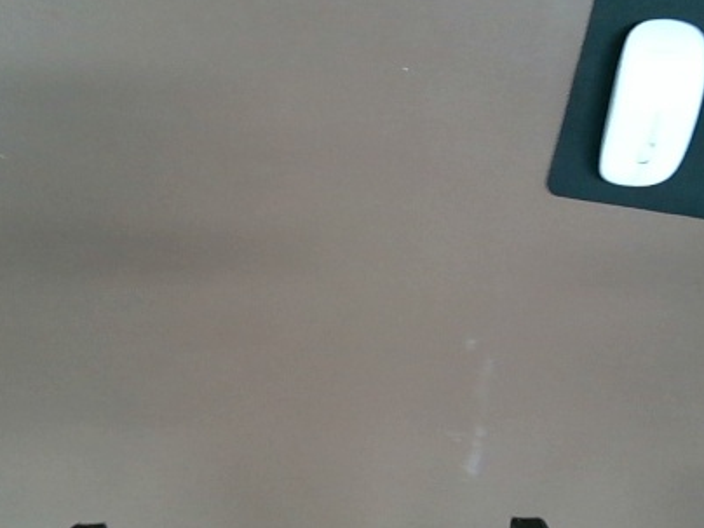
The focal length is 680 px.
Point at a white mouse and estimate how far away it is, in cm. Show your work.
Position in the image: (666, 53)
Endpoints: (637, 185), (674, 20)
Span in pixels = sqrt((674 - 637)^2 + (185 - 20)^2) = 169 px
Real span: about 11.0 cm
Depth = focal length * real span / span in pixels = 680 * 11.0 / 169 = 44.3 cm
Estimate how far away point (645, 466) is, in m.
0.59
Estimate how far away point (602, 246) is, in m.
0.51
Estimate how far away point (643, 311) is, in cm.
53.5
